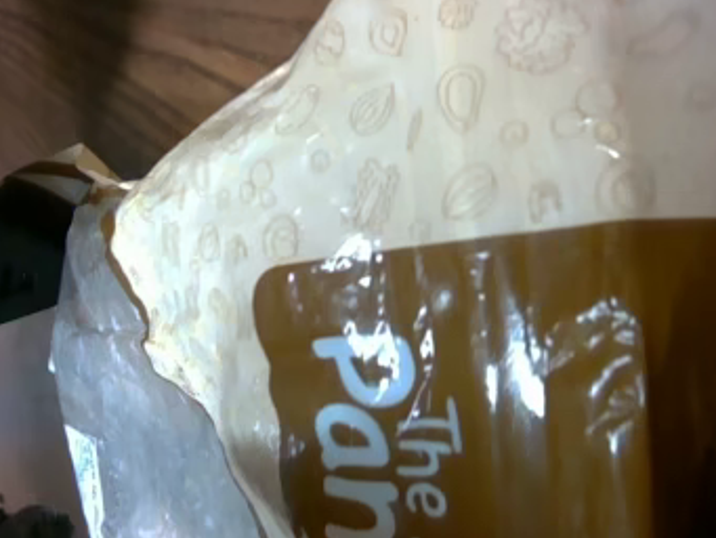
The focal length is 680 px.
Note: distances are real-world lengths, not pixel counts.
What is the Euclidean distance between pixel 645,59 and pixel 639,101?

4 mm

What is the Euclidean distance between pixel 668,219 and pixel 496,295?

20 mm

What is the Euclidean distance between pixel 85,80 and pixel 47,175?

38 mm

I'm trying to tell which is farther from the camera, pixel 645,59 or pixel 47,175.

pixel 47,175

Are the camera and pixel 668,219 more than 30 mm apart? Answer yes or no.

yes

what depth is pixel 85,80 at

208 mm

